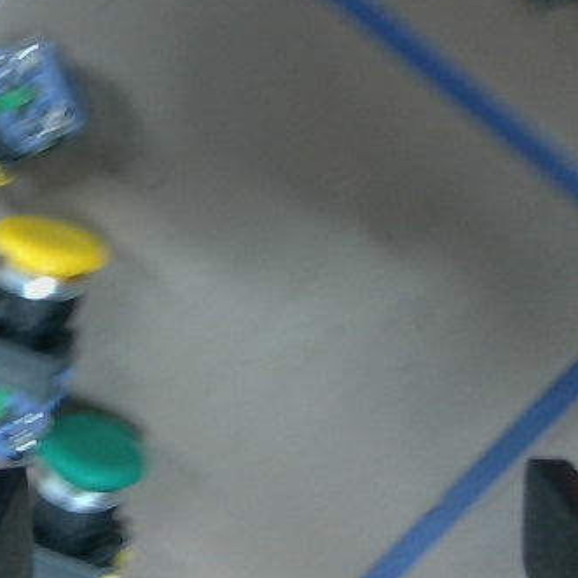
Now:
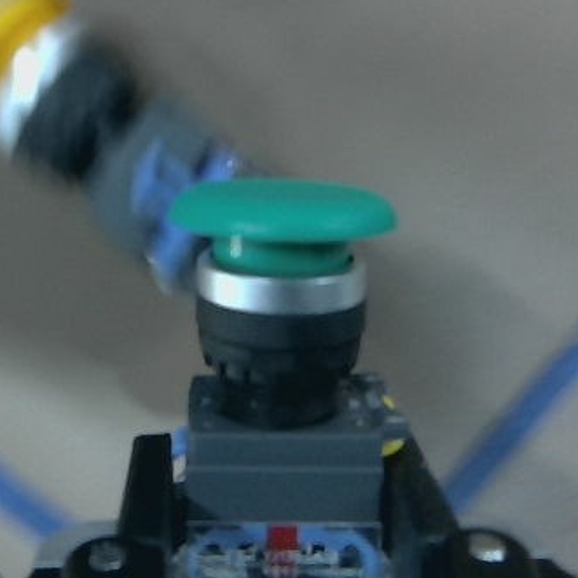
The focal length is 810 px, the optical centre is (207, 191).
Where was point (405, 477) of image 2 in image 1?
on the gripper
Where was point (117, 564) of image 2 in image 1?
on the gripper
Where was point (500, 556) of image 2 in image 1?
on the gripper
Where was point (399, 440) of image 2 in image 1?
on the gripper
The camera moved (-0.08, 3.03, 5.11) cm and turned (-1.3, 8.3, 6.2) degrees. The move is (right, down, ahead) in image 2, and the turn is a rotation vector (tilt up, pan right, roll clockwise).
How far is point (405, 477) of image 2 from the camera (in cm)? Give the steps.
Match in image 1: it moves with the camera, so can't triangulate
Estimated depth ≈ 13.6 cm
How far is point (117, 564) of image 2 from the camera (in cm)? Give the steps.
Match in image 1: it moves with the camera, so can't triangulate
Estimated depth ≈ 11.1 cm
